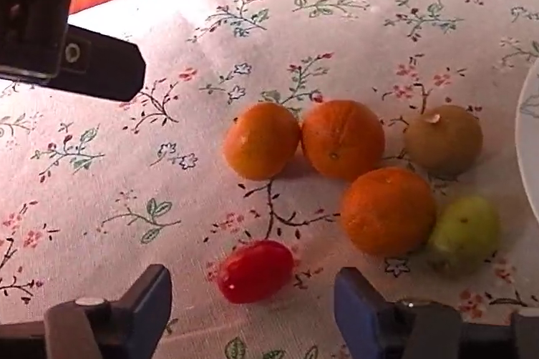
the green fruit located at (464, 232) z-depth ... 16.0 cm
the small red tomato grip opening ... 2.7 cm
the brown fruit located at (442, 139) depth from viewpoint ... 19.1 cm
